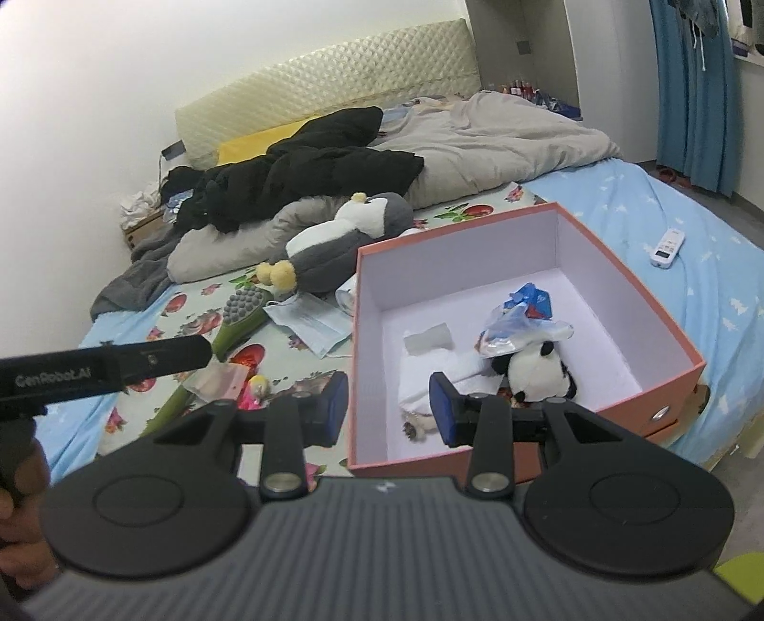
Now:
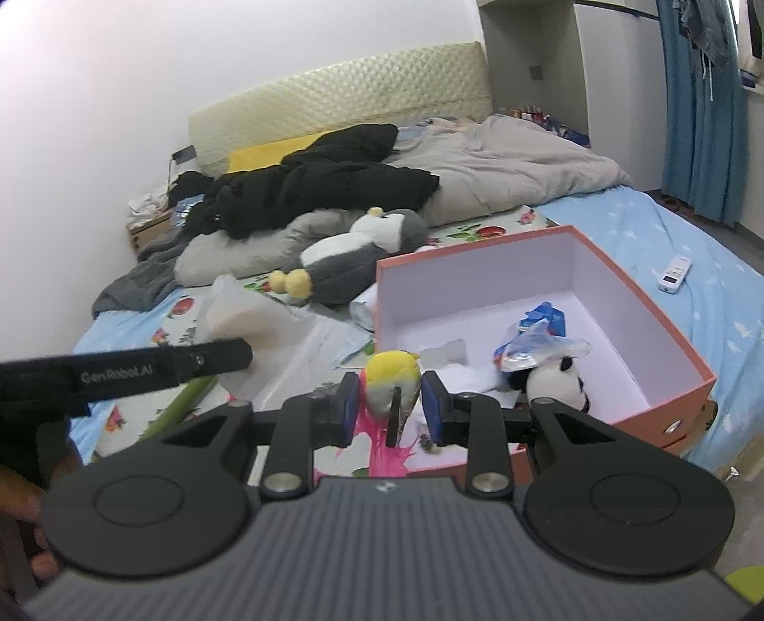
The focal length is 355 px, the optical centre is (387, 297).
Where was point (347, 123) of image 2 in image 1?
[333, 107]
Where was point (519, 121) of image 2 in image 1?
[506, 97]
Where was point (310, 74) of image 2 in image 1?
[294, 61]
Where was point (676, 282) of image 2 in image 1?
[669, 257]
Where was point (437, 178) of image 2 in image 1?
[422, 159]
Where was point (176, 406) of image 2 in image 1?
[171, 405]
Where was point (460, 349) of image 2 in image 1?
[445, 334]
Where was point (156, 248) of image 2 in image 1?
[148, 247]
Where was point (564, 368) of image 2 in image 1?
[544, 353]
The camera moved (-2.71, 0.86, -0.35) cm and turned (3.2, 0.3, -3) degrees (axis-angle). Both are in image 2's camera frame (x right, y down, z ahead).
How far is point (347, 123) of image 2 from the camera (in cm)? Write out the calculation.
Match in image 1: (333, 107)
Lens distortion: too large to triangulate
Depth ≈ 186.9 cm
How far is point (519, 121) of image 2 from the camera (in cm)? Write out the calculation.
Match in image 1: (506, 97)
Lens distortion: too large to triangulate
Depth ≈ 122.1 cm
